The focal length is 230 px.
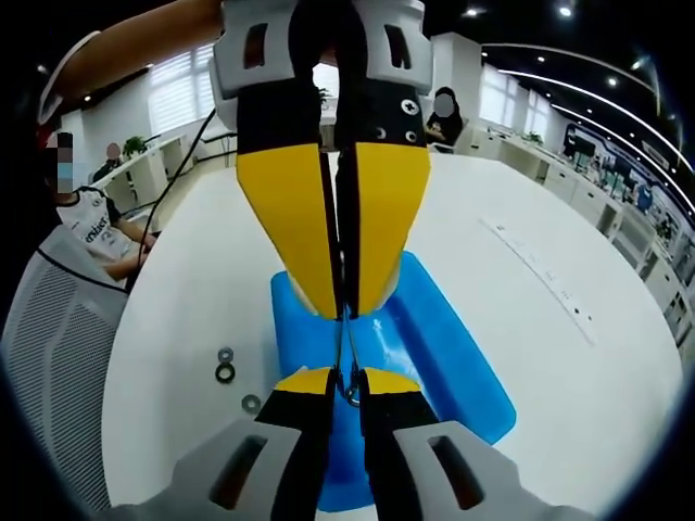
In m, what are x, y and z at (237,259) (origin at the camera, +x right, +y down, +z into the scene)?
(-0.141, -0.006, 0.264)

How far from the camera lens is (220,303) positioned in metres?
0.212

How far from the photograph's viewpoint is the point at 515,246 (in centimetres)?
30.1

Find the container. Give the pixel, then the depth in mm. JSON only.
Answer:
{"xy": [456, 370], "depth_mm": 139}

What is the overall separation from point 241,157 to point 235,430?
0.074 metres

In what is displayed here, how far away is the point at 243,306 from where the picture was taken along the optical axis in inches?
8.33

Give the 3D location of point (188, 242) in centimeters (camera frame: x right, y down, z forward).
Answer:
(-25.2, -3.5, 29.4)

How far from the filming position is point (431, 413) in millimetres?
64

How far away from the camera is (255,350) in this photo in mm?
177

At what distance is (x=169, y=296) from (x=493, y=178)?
805mm

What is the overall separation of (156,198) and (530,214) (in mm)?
3705

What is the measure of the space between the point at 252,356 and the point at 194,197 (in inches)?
17.31

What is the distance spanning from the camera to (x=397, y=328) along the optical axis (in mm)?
196

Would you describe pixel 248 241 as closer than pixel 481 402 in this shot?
No

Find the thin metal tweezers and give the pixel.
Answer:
(344, 342)

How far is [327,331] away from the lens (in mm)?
192

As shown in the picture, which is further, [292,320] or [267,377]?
[292,320]

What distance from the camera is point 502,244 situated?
304 millimetres

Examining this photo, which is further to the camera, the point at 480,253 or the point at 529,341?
the point at 480,253
